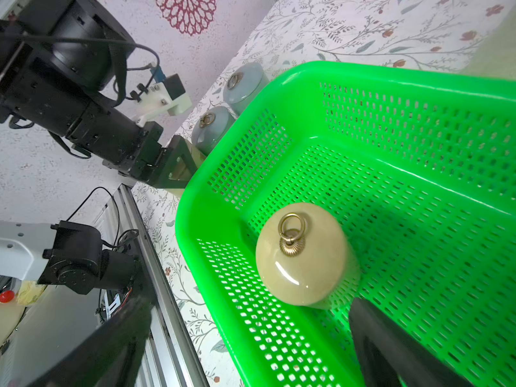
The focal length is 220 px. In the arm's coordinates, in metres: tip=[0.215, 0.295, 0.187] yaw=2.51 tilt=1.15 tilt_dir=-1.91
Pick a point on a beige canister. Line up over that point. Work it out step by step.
Beige canister: pixel (306, 260)
Going straight down, the gripper lands at: (343, 334)
Error right in the image ≈ 0.005 m, ignoring height (the point only appears left of the landing spot because of the viewpoint)
Error up in the image ≈ 0.041 m
Image right, in the arm's axes = (cos(yaw), sin(yaw)) = (cos(2.51), sin(2.51)) = (-0.807, 0.590)
Image up, in the arm's axes = (-sin(yaw), cos(yaw)) = (-0.590, -0.807)
Move = error right × image right + error up × image up = 0.005 × (-0.807, 0.590) + 0.041 × (-0.590, -0.807) = (-0.028, -0.030) m
New position = tip + move = (0.215, 0.295) + (-0.028, -0.030) = (0.187, 0.265) m
Length of the move = √((-0.028)² + (-0.030)²) = 0.041 m
Lined up before moving (within 0.02 m)? 0.041 ≥ 0.02, so no
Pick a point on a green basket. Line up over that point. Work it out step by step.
Green basket: pixel (424, 155)
Going straight down, the gripper lands at: (343, 334)
Error right in the image ≈ 0.117 m
Error up in the image ≈ 0.139 m
Image right, in the arm's axes = (cos(yaw), sin(yaw)) = (cos(2.51), sin(2.51)) = (-0.807, 0.590)
Image up, in the arm's axes = (-sin(yaw), cos(yaw)) = (-0.590, -0.807)
Move = error right × image right + error up × image up = 0.117 × (-0.807, 0.590) + 0.139 × (-0.590, -0.807) = (-0.176, -0.043) m
New position = tip + move = (0.215, 0.295) + (-0.176, -0.043) = (0.039, 0.252) m
Length of the move = √((-0.176)² + (-0.043)²) = 0.181 m
Lined up before moving (within 0.02 m)? 0.181 ≥ 0.02, so no
